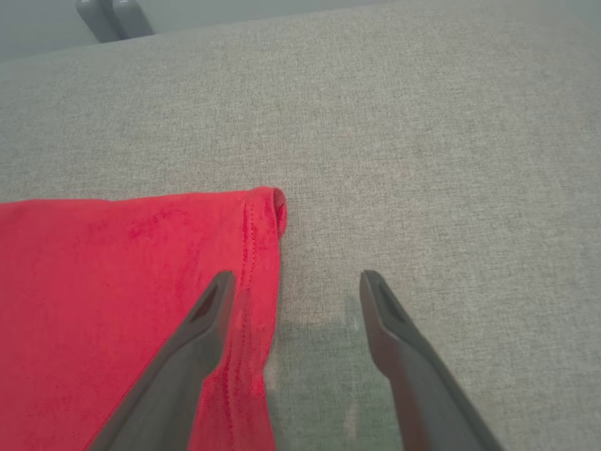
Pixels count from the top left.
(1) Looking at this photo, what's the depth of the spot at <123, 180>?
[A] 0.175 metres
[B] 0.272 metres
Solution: [A] 0.175 metres
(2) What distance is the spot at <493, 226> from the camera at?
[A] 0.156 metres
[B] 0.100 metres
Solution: [A] 0.156 metres
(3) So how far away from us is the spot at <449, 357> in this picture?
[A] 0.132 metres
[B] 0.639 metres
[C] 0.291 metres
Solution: [A] 0.132 metres
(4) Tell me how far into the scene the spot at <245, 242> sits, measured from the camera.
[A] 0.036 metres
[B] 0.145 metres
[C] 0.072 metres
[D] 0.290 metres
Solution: [B] 0.145 metres
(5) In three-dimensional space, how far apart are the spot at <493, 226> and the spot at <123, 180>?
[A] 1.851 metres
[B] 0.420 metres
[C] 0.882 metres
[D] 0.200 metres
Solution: [D] 0.200 metres
